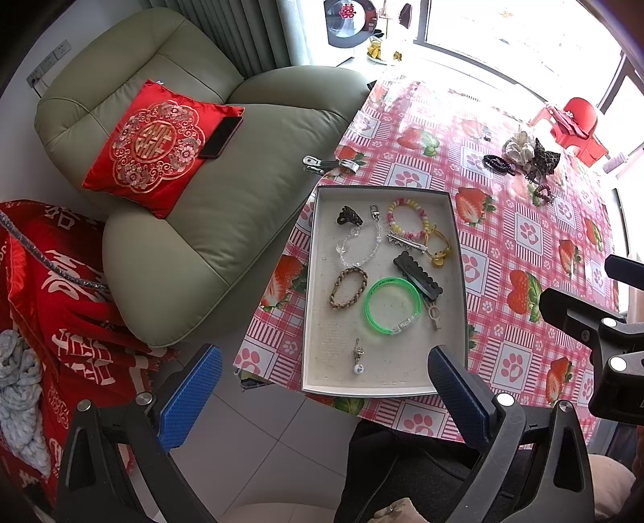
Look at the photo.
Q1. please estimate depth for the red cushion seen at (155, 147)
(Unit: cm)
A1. 51.5 cm

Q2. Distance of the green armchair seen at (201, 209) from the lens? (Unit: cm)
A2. 53.9 cm

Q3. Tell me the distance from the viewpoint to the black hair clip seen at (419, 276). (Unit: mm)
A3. 333 mm

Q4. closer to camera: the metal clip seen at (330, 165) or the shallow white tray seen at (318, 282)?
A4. the shallow white tray

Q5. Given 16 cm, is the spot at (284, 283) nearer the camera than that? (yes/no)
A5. no

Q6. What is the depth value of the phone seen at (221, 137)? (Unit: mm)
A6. 590 mm

